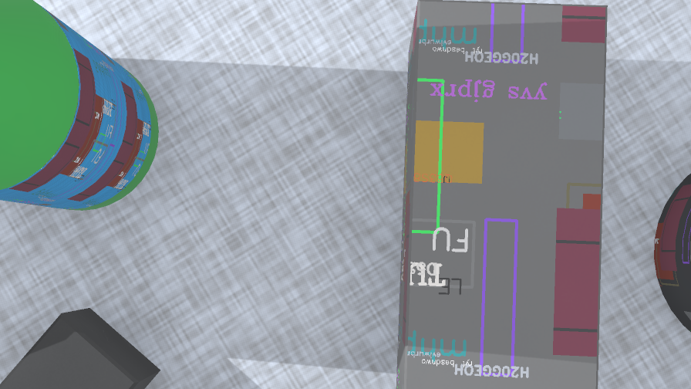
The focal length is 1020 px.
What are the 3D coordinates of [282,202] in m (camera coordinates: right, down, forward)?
(-0.027, 0.003, 0.432)

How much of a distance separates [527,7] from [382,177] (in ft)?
0.377

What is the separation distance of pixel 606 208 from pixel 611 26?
7.7 cm

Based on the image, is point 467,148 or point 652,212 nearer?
point 467,148

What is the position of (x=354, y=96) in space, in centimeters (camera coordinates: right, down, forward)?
(0.4, -4.2, 43.4)

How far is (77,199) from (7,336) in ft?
0.277

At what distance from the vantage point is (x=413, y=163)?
34.0cm

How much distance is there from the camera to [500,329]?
33.6 centimetres

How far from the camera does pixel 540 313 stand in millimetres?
336

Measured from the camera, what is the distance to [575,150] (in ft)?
1.111

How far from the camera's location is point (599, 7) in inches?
13.43

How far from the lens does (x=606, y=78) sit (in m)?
0.431

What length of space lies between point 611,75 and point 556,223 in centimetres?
11.9

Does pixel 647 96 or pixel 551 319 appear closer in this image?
pixel 551 319

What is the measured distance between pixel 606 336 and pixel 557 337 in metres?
0.099

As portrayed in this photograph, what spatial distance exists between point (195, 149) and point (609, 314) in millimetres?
188

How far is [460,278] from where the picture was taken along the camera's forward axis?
33.7 cm

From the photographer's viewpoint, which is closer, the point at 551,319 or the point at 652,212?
the point at 551,319

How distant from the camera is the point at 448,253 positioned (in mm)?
338

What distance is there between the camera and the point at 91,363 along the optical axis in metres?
0.388

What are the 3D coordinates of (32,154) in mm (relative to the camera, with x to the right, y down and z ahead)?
(-92, -12, 300)
